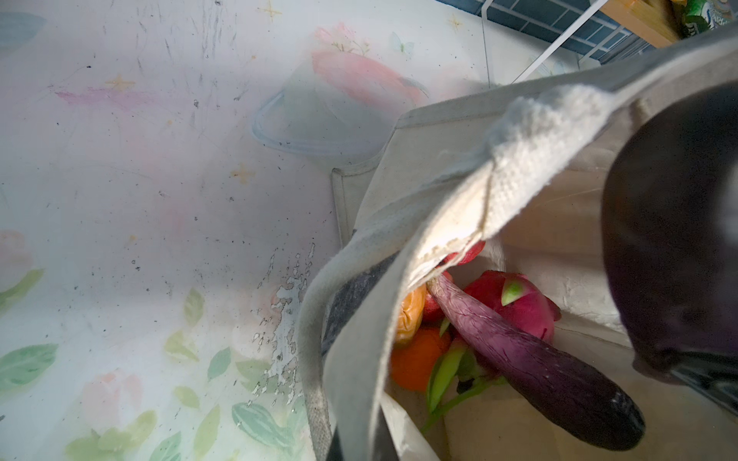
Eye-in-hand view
Question: For a two-finger grasp, how wide is the purple aubergine at x=582, y=402? [centimetres]
Answer: approx. 3 centimeters

Question: How far into the scene is the purple aubergine at x=582, y=402, counting from the camera? [centimetres]
Answer: approx. 14 centimeters

